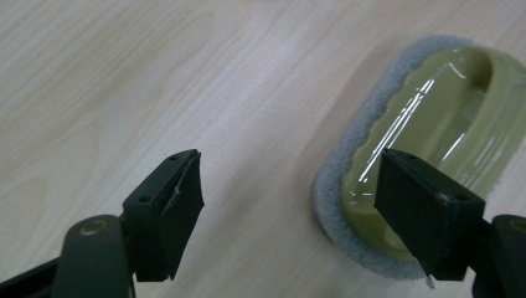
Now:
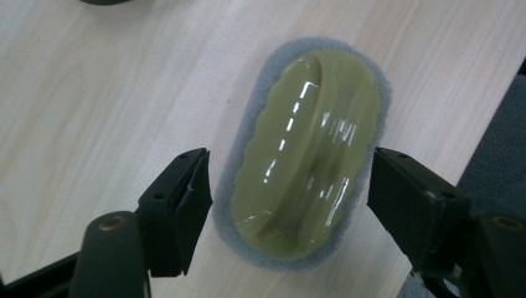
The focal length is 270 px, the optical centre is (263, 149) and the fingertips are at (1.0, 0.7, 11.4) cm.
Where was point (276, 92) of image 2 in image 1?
[414, 78]
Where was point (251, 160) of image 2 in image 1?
[379, 138]
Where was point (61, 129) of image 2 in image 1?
[174, 68]
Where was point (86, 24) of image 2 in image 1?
out of view
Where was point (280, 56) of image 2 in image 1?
[423, 46]
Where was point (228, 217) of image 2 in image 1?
[336, 195]
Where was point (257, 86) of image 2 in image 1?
[393, 70]
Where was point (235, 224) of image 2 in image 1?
[343, 202]
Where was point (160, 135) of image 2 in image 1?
[269, 100]
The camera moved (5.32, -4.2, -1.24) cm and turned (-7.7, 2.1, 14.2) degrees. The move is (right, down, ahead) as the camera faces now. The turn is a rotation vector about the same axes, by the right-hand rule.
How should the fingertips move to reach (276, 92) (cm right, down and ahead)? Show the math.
Same point in image 1: (414, 78)
Lens distortion: small
Without the rotation = (414, 78) rotated by (7.7, -2.1, -14.2) degrees = (382, 4)
Shift in x = 382 - 276 = 106 px
Pixels from centre = 382 - 263 = 119 px
Depth = (focal length * move right - pixels from centre * move ahead) / shift = (270 * 5.32 - 119 * (-1.24)) / 106 = (1436.4 - (-147.56)) / 106 = 1583.96 / 106 = 14.9 cm
Right of the camera = (x - centre x) * depth / focal length = (276 - 263) * 14.9 / 270 = 0.7 cm
Down from the camera = (y - centre y) * depth / focal length = (92 - 149) * 14.9 / 270 = -3.1 cm
From the fingertips = (right, down, depth) - fingertips = (0.7, -3.1, 14.9) - (1.0, 0.7, 11.4) = (-0.3, -3.8, 3.5) cm
Between the fingers? no
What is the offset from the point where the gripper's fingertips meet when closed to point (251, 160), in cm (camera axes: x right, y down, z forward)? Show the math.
Same point in image 1: (379, 138)
Lens distortion: small
Without the rotation = (379, 138) rotated by (7.7, -2.1, -14.2) degrees = (359, 75)
Shift in x = 359 - 251 = 108 px
Pixels from centre = 359 - 263 = 96 px
Depth = (focal length * move right - pixels from centre * move ahead) / shift = (270 * 5.32 - 96 * (-1.24)) / 108 = (1436.4 - (-119.04)) / 108 = 1555.44 / 108 = 14.4 cm
Right of the camera = (x - centre x) * depth / focal length = (251 - 263) * 14.4 / 270 = -0.6 cm
Down from the camera = (y - centre y) * depth / focal length = (160 - 149) * 14.4 / 270 = 0.6 cm
From the fingertips = (right, down, depth) - fingertips = (-0.6, 0.6, 14.4) - (1.0, 0.7, 11.4) = (-1.6, -0.1, 3.0) cm
Between the fingers? no
